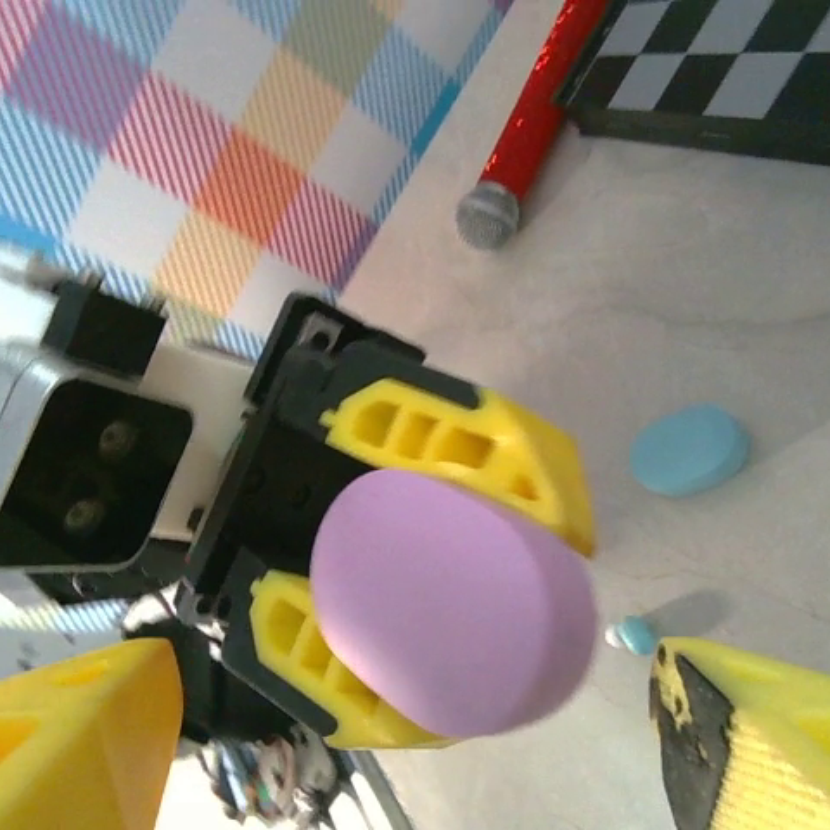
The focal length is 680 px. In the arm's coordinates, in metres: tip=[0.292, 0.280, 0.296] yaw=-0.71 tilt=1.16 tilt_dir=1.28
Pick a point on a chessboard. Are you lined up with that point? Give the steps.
Chessboard: at (820, 82)
Where the gripper would land if lowered vertically: (526, 694)
Error right in the picture ≈ 0.077 m
Error up in the picture ≈ 0.313 m
Picture right, in the arm's axes = (cos(yaw), sin(yaw)) = (cos(-0.71), sin(-0.71)) = (0.758, -0.652)
Picture up, in the arm's axes = (-sin(yaw), cos(yaw)) = (0.652, 0.758)
Move = error right × picture right + error up × picture up = 0.077 × (0.758, -0.652) + 0.313 × (0.652, 0.758) = (0.262, 0.187) m
New position = tip + move = (0.292, 0.280) + (0.262, 0.187) = (0.554, 0.467) m
Distance to move = √(0.262² + 0.187²) = 0.322 m
Lined up (within 0.02 m)? 0.322 ≥ 0.02, so no
